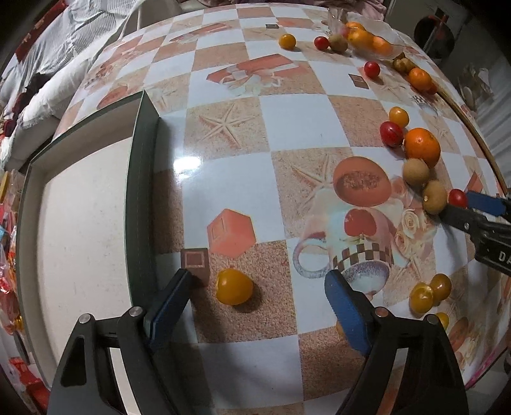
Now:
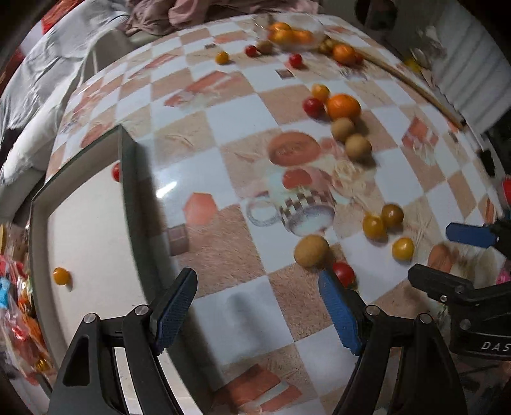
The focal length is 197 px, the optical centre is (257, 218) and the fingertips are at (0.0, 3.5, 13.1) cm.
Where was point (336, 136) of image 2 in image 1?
[407, 178]
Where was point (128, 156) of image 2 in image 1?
[147, 134]
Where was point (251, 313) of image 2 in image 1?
[267, 370]
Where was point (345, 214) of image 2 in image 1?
[398, 279]
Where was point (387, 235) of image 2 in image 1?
[430, 308]
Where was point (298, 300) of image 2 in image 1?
[323, 364]
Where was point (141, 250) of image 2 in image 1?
[140, 266]
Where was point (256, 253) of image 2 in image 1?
[293, 309]
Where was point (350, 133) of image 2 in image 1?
[426, 178]
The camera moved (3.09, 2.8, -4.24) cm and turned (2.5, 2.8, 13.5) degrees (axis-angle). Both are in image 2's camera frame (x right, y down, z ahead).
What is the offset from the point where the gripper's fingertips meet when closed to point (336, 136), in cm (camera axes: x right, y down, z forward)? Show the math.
In image 1: (407, 178)
Lens distortion: too large to triangulate
Depth by eye ≈ 17.2 cm
Right of the camera ≈ 7.8 cm
Down from the camera ≈ -8.0 cm
Offset = (right, down, depth) − fingertips = (7.8, -8.0, 17.2) − (0.0, 3.5, 13.1) = (7.8, -11.5, 4.1) cm
Would the fingertips close on that exact spot? no
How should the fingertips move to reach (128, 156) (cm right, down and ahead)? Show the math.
In image 1: (147, 134)
Lens distortion: too large to triangulate
Depth by eye ≈ 16.5 cm
Right of the camera ≈ -13.3 cm
Down from the camera ≈ -6.4 cm
Offset = (right, down, depth) − fingertips = (-13.3, -6.4, 16.5) − (0.0, 3.5, 13.1) = (-13.3, -9.9, 3.4) cm
Would the fingertips close on that exact spot? no
